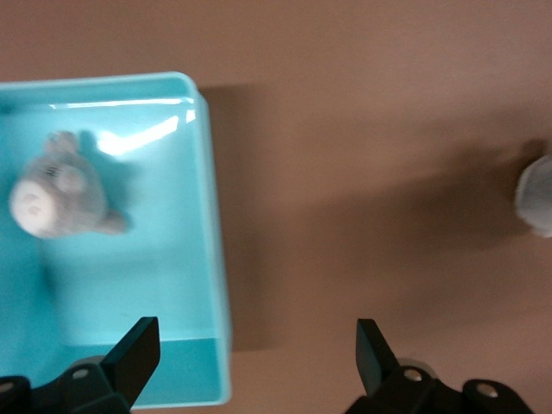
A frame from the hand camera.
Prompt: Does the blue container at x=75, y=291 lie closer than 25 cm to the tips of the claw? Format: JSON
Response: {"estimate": false}

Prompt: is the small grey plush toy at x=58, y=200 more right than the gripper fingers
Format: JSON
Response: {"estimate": false}

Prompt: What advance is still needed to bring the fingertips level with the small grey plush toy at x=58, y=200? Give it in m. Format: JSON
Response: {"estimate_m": 0.151}

